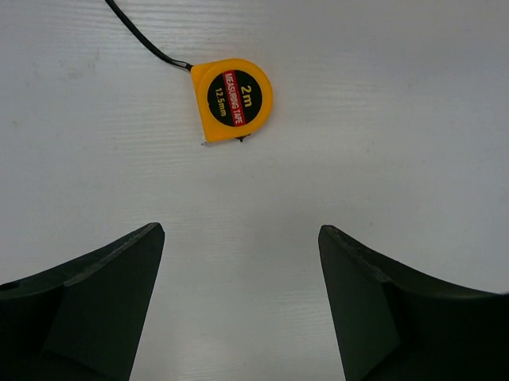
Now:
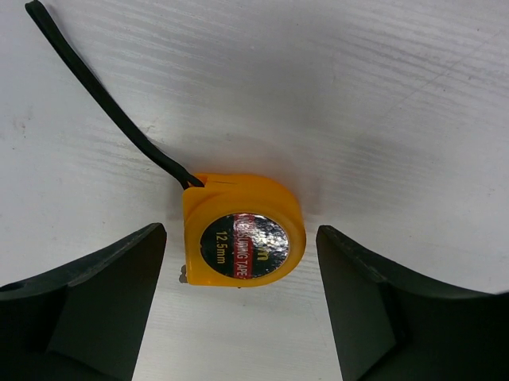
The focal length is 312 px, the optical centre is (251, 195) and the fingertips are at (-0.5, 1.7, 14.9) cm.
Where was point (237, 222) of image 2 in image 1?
[226, 78]
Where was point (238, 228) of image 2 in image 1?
[227, 83]
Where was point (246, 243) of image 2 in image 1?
[235, 94]
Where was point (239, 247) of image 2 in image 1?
[232, 98]
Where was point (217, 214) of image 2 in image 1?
[213, 76]
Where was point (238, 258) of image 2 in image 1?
[233, 108]
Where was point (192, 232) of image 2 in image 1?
[201, 96]
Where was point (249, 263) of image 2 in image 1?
[241, 111]
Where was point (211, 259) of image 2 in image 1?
[217, 113]
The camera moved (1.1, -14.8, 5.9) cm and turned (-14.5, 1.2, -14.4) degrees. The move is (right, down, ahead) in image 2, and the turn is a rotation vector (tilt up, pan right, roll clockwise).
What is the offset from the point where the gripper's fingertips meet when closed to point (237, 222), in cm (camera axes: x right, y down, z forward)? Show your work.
Match in image 1: (226, 78)
Lens distortion: small
With the camera's turn undone = (226, 78) rotated by (14.5, -1.2, 14.4) degrees = (261, -27)
Shift in y = -27 - 222 = -249 px
Pixels from centre = -27 - 195 = -222 px
Depth = (focal length * move down - pixels from centre * move ahead) / shift = (312 * (-14.8) - (-222) * 5.9) / (-249) = (-4617.6 - (-1309.8)) / (-249) = -3307.8 / (-249) = 13.3 cm
Right of the camera = (x - centre x) * depth / focal length = (237 - 251) * 13.3 / 312 = -0.6 cm
Down from the camera = (y - centre y) * depth / focal length = (222 - 195) * 13.3 / 312 = 1.2 cm
Offset = (right, down, depth) - fingertips = (-0.6, 1.2, 13.3) - (-0.5, 1.7, 14.9) = (-0.1, -0.5, -1.6) cm
If I closed now, would that point be between the fingertips? maybe
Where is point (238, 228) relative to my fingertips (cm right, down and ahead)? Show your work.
Match in image 1: (227, 83)
Lens distortion: small
With the camera's turn undone = (227, 83) rotated by (14.5, -1.2, 14.4) degrees = (260, -21)
Shift in y = -21 - 228 = -249 px
Pixels from centre = -21 - 195 = -216 px
Depth = (focal length * move down - pixels from centre * move ahead) / shift = (312 * (-14.8) - (-216) * 5.9) / (-249) = (-4617.6 - (-1274.4)) / (-249) = -3343.2 / (-249) = 13.4 cm
Right of the camera = (x - centre x) * depth / focal length = (238 - 251) * 13.4 / 312 = -0.6 cm
Down from the camera = (y - centre y) * depth / focal length = (228 - 195) * 13.4 / 312 = 1.4 cm
Offset = (right, down, depth) - fingertips = (-0.6, 1.4, 13.4) - (-0.5, 1.7, 14.9) = (-0.1, -0.3, -1.5) cm
If I closed now, would that point be between the fingertips? maybe
